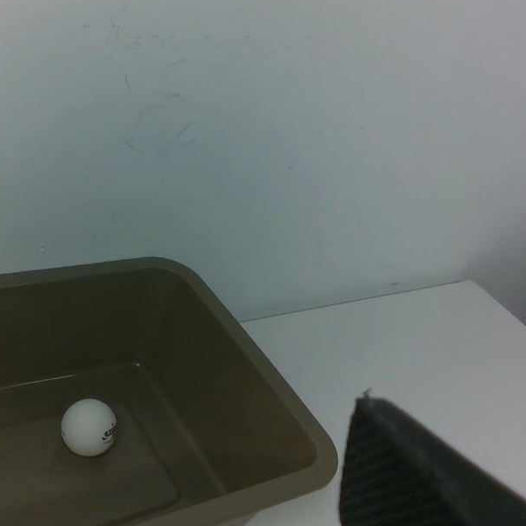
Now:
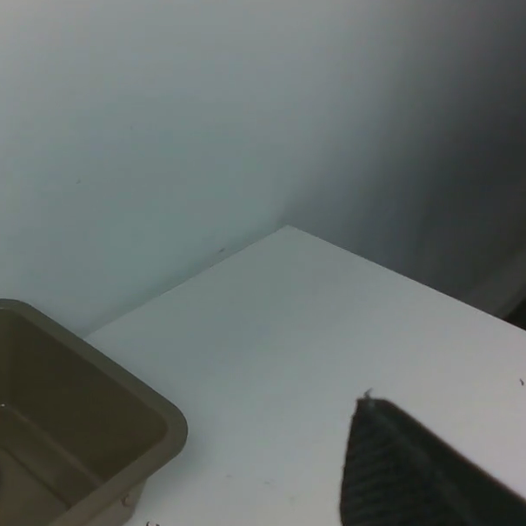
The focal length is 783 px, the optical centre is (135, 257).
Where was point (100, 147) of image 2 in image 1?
[323, 139]
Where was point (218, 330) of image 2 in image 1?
[371, 366]
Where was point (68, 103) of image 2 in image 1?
[311, 83]
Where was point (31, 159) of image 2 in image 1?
[253, 130]
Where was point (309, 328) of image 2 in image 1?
[470, 397]
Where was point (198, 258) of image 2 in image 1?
[369, 284]
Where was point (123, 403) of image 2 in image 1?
[270, 411]
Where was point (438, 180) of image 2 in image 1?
out of view
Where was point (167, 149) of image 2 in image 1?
[385, 163]
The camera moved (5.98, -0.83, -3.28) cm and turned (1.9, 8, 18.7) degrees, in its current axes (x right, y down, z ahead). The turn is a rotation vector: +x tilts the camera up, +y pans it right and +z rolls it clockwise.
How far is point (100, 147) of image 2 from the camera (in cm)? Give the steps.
Same point in image 1: (323, 139)
Lens distortion: small
Without the rotation = (323, 139) rotated by (-1.9, -8, -18.7) degrees = (170, 132)
Disparity in x = 170 - 100 = 70 px
Pixels from centre = 170 - 135 = 35 px
Depth = (focal length * move right - pixels from centre * move ahead) / disparity = (783 * 5.98 - 35 * (-3.28)) / 70 = (4682.34 - (-114.8)) / 70 = 4797.14 / 70 = 68.5 cm
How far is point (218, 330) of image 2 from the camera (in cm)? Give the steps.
Same point in image 1: (371, 366)
Lens distortion: small
Without the rotation = (371, 366) rotated by (-1.9, -8, -18.7) degrees = (284, 326)
Disparity in x = 284 - 218 = 66 px
Pixels from centre = 284 - 135 = 149 px
Depth = (focal length * move right - pixels from centre * move ahead) / disparity = (783 * 5.98 - 149 * (-3.28)) / 66 = (4682.34 - (-488.72)) / 66 = 5171.06 / 66 = 78.3 cm
